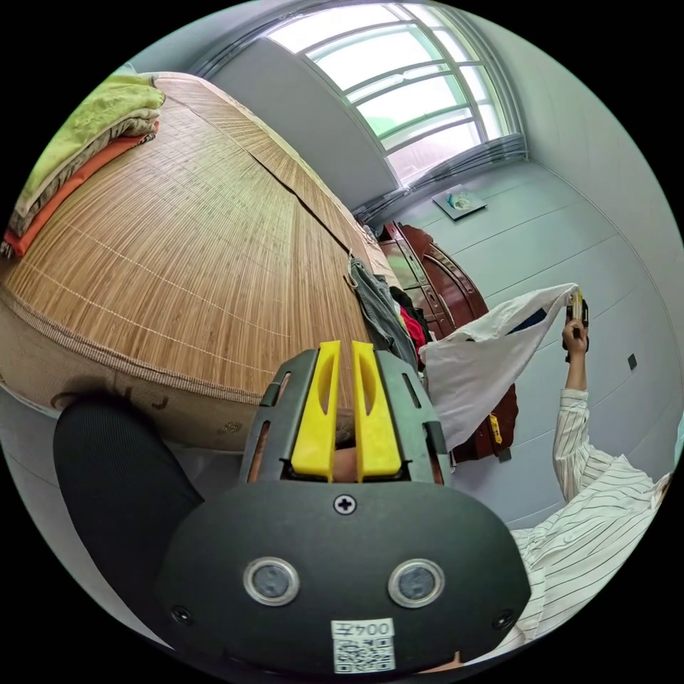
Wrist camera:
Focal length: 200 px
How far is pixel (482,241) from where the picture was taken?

Roughly 164.8 cm.

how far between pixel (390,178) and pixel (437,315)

Roughly 201.8 cm.

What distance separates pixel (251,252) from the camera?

Roughly 35.8 cm.

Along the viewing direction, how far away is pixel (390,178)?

Roughly 203.2 cm.

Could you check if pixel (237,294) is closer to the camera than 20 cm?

No.

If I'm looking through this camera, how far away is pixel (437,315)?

Roughly 150.8 cm.

